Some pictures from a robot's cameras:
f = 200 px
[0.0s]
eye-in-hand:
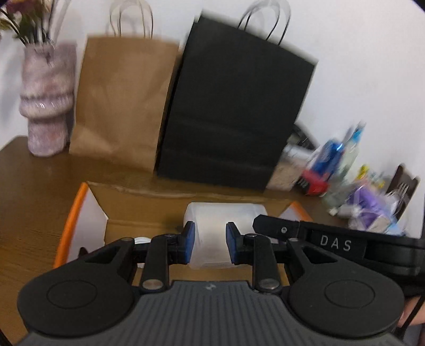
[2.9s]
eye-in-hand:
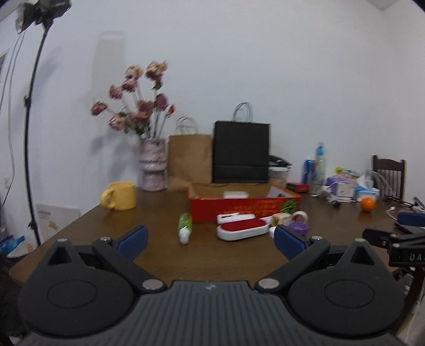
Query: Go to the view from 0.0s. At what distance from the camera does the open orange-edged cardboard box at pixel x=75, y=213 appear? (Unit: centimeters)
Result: 17.0 cm
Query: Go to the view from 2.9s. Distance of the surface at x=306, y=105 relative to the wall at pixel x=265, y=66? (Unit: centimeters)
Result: 30.8 cm
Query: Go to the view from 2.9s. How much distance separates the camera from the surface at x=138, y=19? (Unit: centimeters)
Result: 82.4 cm
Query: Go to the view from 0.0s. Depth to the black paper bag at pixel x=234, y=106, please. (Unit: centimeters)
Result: 34.6 cm
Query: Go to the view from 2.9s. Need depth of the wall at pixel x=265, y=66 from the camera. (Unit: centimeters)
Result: 91.2 cm
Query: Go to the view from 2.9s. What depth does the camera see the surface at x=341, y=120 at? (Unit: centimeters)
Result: 97.4 cm
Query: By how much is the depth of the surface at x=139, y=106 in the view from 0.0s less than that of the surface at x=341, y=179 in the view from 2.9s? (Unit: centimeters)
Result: 44.4 cm
